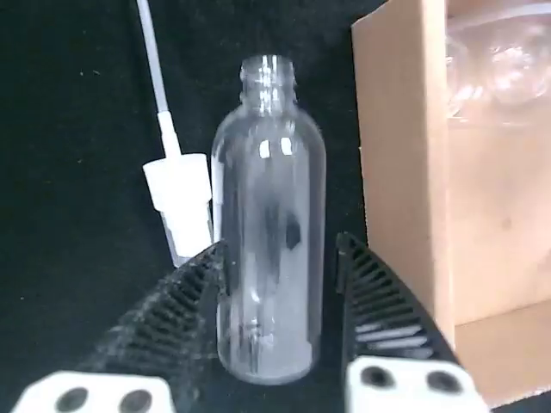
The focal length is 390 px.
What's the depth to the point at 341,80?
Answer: 163 millimetres
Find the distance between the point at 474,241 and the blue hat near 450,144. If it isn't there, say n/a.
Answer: n/a
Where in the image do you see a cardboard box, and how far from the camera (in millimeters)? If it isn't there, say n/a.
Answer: 401,129, 132 millimetres
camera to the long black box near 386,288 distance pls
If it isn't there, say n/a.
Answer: n/a
